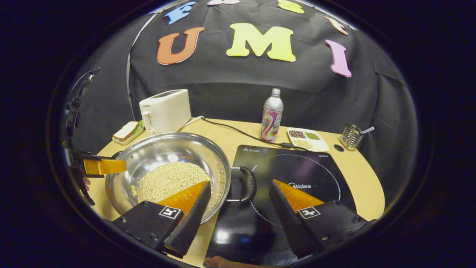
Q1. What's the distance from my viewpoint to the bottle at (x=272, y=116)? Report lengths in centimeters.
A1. about 36.1 centimeters

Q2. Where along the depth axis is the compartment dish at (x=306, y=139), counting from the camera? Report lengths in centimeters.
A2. about 41.4 centimeters

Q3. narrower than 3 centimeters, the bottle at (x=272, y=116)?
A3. no

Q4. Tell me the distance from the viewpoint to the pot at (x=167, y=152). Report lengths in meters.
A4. about 0.269 meters

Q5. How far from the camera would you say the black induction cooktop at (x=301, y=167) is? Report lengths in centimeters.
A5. about 23.8 centimeters

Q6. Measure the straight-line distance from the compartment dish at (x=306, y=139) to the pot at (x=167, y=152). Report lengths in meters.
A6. about 0.474 meters

